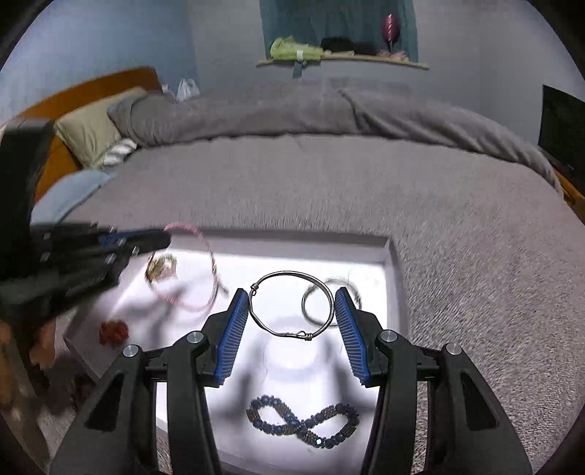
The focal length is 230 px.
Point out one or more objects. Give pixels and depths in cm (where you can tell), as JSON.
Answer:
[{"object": "white shallow tray", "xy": [391, 255], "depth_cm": 17.1}, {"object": "gold bracelet", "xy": [160, 266]}, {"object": "silver wire bangle", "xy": [288, 303]}, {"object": "blue beaded bracelet", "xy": [303, 424]}]

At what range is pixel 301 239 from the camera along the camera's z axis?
8.09 inches

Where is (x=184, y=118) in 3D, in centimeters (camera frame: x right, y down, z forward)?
(-40.2, -46.4, 70.1)

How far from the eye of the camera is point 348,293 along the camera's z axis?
0.11 m

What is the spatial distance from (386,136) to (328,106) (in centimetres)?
18.1

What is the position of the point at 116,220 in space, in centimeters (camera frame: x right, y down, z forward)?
(-34.9, -3.9, 35.5)

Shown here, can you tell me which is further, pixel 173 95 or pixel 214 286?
pixel 173 95

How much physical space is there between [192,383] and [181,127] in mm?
880

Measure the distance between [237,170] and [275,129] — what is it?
24.1cm

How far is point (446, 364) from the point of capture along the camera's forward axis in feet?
0.18

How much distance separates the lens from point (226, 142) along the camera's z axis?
1.980 ft

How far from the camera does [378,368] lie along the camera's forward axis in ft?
0.20

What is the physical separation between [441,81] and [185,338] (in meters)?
2.44

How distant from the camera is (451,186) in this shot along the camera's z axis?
1.005 ft

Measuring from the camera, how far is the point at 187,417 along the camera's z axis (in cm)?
3.9

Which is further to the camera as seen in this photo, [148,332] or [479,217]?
[479,217]

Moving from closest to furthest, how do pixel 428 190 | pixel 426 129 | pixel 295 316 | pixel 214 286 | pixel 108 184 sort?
pixel 295 316 < pixel 214 286 < pixel 428 190 < pixel 426 129 < pixel 108 184

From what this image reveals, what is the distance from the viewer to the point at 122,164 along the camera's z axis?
697mm
